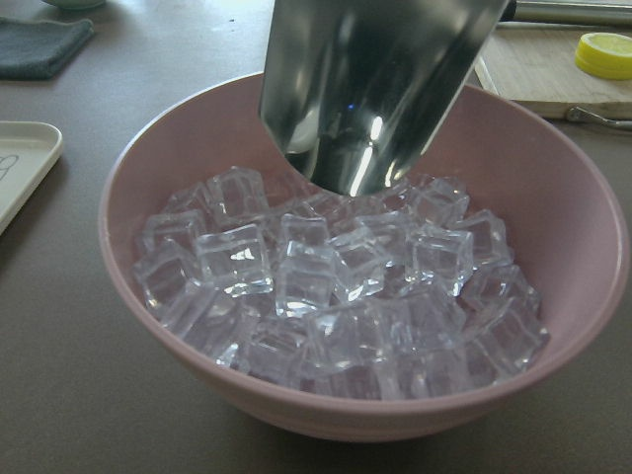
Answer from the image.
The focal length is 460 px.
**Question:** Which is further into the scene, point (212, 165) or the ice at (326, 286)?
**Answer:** Point (212, 165), it's more distant.

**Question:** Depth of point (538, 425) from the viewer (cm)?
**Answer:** I'd estimate 21.3 cm.

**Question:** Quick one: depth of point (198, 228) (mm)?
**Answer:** Looks like 210 mm.

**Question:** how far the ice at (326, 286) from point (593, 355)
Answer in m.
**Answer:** My estimate is 0.156 m.

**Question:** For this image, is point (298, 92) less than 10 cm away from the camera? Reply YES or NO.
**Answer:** NO

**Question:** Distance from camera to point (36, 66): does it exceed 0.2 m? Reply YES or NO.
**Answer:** YES

